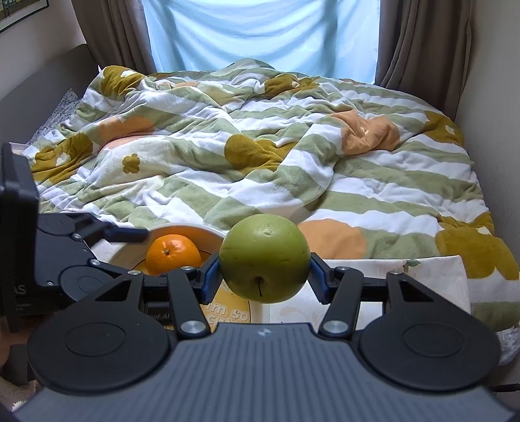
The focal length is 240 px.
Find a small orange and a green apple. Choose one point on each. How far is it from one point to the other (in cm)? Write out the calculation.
Small orange: at (170, 252), depth ~ 21.6 cm
Green apple: at (264, 257), depth ~ 10.9 cm
Difference in the image plane ~ 9.2 cm
Depth difference = 21.6 - 10.9 = 10.7 cm
Total distance = sqrt(difference in the image plane**2 + depth difference**2) = sqrt(9.2**2 + 10.7**2) = 14.1 cm
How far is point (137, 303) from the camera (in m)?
0.066
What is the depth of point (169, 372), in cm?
3.9
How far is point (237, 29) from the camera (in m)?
1.071
